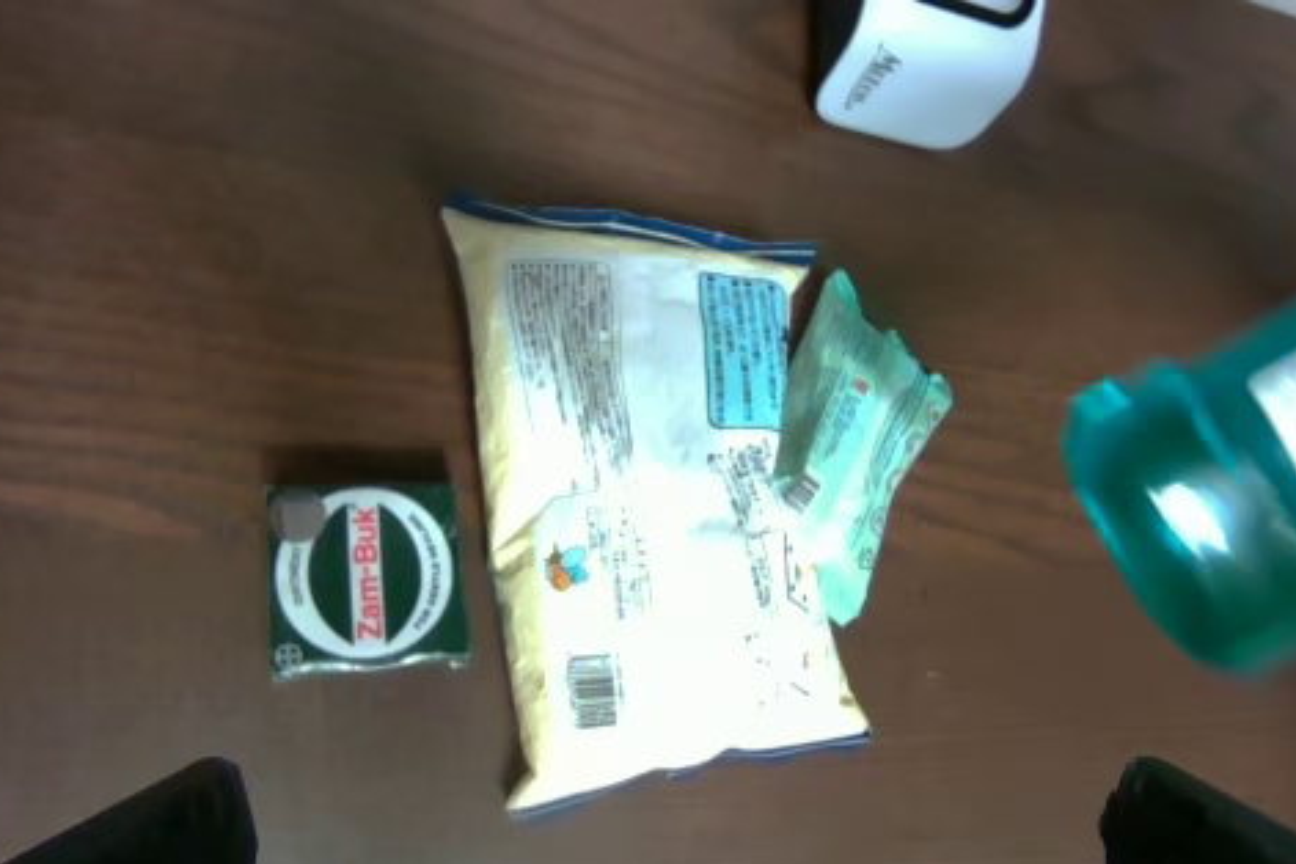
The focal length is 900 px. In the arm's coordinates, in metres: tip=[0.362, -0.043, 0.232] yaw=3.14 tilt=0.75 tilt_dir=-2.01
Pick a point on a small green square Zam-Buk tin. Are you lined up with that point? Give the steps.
Small green square Zam-Buk tin: pixel (367, 537)
Spot straight below the gripper: (420, 722)
Error right in the image ≈ -0.023 m
Error up in the image ≈ 0.061 m
Image right, in the arm's axes = (cos(yaw), sin(yaw)) = (cos(3.14), sin(3.14)) = (-1.000, 0.002)
Image up, in the arm's axes = (-sin(yaw), cos(yaw)) = (-0.002, -1.000)
Move = error right × image right + error up × image up = -0.023 × (-1.000, 0.002) + 0.061 × (-0.002, -1.000) = (0.023, -0.061) m
Goal = tip + move = (0.362, -0.043) + (0.023, -0.061) = (0.385, -0.104) m
Distance to move = √(0.023² + (-0.061)²) = 0.065 m
Lined up (within 0.02 m)? 0.065 ≥ 0.02, so no
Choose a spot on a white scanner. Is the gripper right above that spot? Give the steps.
White scanner: pixel (928, 59)
Spot straight below the gripper: (420, 722)
Error right in the image ≈ 0.187 m
Error up in the image ≈ 0.276 m
Image right, in the arm's axes = (cos(yaw), sin(yaw)) = (cos(3.14), sin(3.14)) = (-1.000, 0.002)
Image up, in the arm's axes = (-sin(yaw), cos(yaw)) = (-0.002, -1.000)
Move = error right × image right + error up × image up = 0.187 × (-1.000, 0.002) + 0.276 × (-0.002, -1.000) = (-0.188, -0.276) m
Goal = tip + move = (0.362, -0.043) + (-0.188, -0.276) = (0.174, -0.319) m
Distance to move = √((-0.188)² + (-0.276)²) = 0.334 m
Lined up (within 0.02 m)? 0.334 ≥ 0.02, so no
